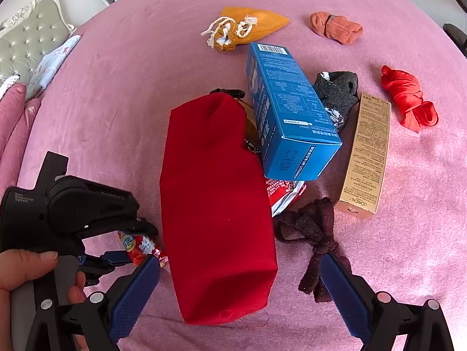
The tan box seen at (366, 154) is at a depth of 0.154 m.
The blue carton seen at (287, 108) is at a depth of 0.132 m.
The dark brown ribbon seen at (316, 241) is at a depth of 0.160 m.
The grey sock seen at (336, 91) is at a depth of 0.156 m.
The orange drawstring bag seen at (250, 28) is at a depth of 0.223 m.
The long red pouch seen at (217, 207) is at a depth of 0.157 m.
